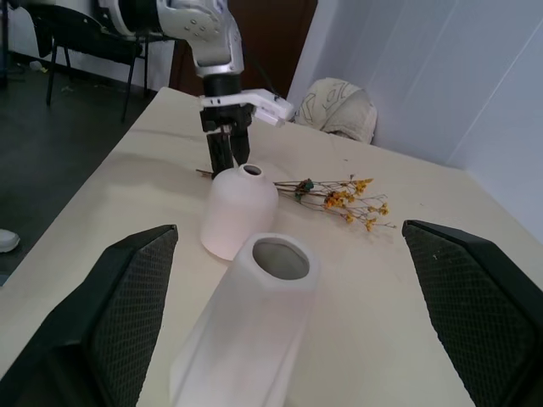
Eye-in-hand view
Along the camera's viewing axis, the point at (337,194) is 0.50 m out.
The camera depth at the point at (483,292) is 0.07 m.
The segment joining the point at (68,257) and the point at (337,194) has a length of 0.35 m.
